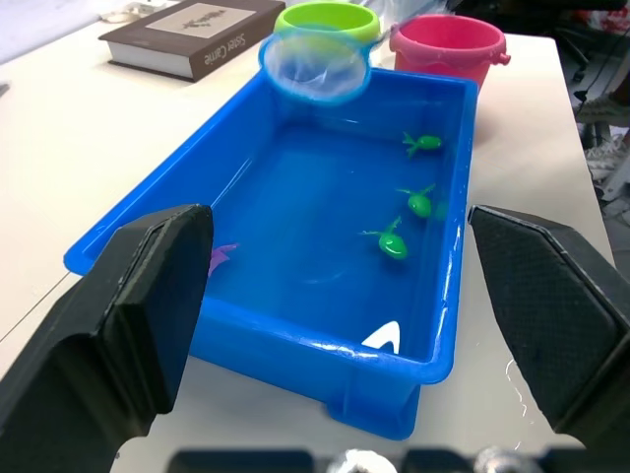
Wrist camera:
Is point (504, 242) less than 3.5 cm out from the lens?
no

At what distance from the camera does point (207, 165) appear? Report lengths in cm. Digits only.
28.4

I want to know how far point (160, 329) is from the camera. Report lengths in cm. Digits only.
6.4

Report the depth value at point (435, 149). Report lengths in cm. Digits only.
35.4

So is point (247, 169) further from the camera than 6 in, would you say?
yes

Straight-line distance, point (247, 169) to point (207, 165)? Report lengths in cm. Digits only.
6.3

